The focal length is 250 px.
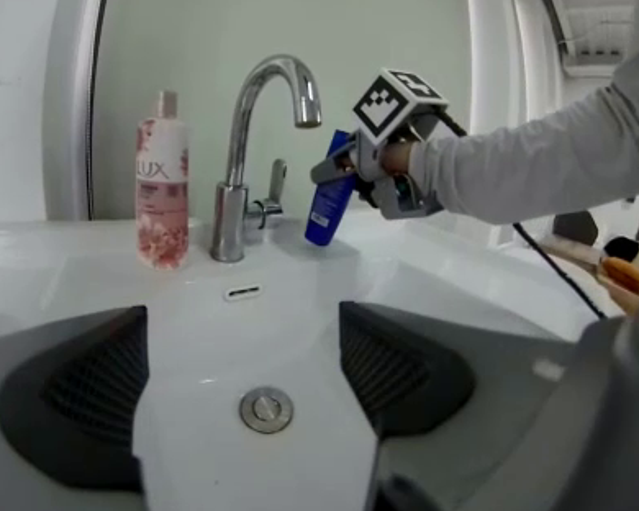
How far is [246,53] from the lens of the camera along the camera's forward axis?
39.4 centimetres

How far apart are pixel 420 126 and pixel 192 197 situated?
435 millimetres

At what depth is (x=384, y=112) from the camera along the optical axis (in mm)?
232

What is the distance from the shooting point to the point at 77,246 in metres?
0.222

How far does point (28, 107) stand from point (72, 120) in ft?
0.448

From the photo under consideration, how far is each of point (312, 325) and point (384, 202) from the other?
8.49 inches

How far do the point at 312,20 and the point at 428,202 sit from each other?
54.9 centimetres

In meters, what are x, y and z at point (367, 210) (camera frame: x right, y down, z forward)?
(0.111, -0.098, 0.569)

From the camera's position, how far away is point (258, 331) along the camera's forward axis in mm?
340

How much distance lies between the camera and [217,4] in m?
0.308

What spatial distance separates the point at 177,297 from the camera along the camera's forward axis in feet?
0.845

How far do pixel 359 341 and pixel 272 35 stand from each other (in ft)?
2.016

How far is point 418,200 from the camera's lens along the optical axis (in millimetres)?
281

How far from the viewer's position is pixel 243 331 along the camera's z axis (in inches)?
12.82

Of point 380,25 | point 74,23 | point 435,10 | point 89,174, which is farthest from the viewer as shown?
point 435,10

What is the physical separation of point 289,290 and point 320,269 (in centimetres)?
5.9

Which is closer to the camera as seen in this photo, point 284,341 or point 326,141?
point 284,341

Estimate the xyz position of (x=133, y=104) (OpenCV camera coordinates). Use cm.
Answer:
(-33.6, -27.2, 30.9)

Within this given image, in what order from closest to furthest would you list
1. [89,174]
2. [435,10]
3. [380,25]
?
[89,174] → [380,25] → [435,10]

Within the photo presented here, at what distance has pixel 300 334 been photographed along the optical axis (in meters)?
0.390

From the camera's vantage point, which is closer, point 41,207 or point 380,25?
point 41,207

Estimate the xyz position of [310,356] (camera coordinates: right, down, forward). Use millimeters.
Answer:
(-9, 155, 390)

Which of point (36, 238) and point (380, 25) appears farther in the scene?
point (380, 25)
